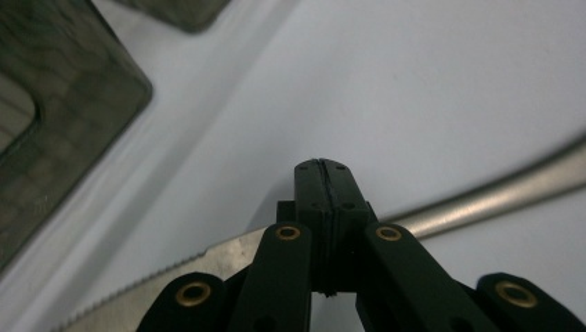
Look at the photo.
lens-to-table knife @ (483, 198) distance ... 11 cm.
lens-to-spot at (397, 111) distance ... 12 cm.
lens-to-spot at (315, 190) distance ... 8 cm.
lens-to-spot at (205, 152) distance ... 12 cm.
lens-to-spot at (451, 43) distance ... 14 cm.
